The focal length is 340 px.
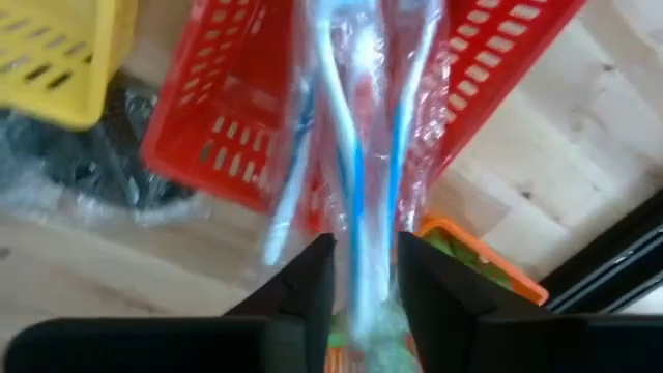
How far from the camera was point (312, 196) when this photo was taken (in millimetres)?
137

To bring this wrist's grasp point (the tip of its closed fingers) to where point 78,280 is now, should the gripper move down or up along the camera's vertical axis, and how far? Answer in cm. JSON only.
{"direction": "down", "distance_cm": 4.6}

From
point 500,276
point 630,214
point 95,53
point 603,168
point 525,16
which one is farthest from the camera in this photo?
point 630,214

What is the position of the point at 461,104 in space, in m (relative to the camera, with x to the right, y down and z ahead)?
(0.054, -0.036, 0.145)

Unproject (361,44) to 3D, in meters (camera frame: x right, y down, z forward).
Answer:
(0.008, -0.048, 0.113)

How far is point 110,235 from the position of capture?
21.3 centimetres

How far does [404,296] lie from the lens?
0.094 m

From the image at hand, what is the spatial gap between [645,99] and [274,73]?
225 mm

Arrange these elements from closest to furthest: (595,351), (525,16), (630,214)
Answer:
(595,351)
(525,16)
(630,214)

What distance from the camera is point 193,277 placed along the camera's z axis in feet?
0.789

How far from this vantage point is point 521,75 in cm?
12.7

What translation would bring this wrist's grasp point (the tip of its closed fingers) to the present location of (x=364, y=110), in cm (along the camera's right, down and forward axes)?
(-0.1, -4.5, 0.7)

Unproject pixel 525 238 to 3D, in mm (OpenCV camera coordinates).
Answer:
(146, 40, 260)

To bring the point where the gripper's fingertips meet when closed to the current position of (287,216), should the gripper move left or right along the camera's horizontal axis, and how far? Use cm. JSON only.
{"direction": "left", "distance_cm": 3.1}

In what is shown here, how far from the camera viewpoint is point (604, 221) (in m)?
0.259

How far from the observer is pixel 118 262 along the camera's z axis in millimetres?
226

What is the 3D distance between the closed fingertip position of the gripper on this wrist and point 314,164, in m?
0.040

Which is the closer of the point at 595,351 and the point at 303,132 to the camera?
the point at 595,351

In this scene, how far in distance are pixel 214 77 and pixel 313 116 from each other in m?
0.059

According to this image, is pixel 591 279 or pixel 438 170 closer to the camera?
pixel 438 170

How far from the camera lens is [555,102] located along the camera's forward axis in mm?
199

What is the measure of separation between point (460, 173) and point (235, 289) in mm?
182

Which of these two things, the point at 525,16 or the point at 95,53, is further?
the point at 525,16

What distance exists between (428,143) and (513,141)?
97 millimetres

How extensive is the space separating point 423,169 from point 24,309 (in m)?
0.292

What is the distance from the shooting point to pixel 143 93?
0.163m

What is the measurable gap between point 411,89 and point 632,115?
18.2cm
